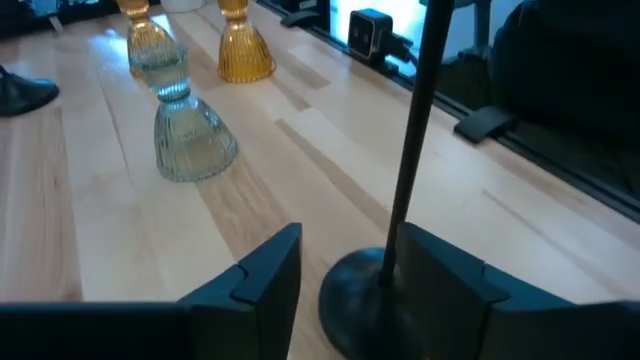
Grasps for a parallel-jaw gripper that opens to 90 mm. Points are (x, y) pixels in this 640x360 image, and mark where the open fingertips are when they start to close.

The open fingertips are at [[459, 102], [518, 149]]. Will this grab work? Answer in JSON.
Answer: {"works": true}

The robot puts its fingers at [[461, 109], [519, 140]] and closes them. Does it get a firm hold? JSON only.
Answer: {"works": true}

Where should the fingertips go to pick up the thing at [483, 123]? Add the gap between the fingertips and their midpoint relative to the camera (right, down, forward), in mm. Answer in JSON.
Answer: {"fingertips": [[465, 111], [514, 138]], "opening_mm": 53, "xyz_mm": [155, -55, 299]}

